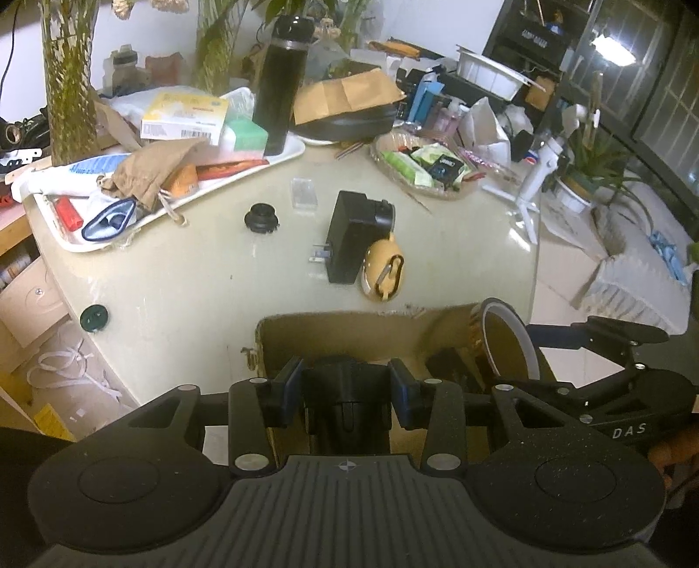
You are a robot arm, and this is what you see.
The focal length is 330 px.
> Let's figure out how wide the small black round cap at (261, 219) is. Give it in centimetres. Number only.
4
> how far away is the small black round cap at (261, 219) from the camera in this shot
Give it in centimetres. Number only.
36
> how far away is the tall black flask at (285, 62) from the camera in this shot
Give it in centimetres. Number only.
39
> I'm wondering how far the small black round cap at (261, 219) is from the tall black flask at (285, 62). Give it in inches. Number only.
10
